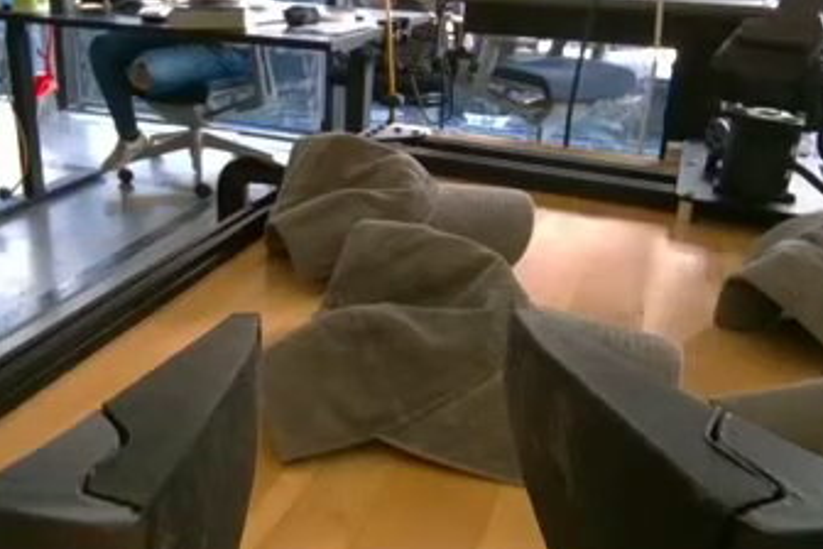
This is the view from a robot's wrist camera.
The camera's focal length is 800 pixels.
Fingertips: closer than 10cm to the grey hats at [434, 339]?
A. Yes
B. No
B. No
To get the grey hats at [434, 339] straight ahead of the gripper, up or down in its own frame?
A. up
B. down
B. down
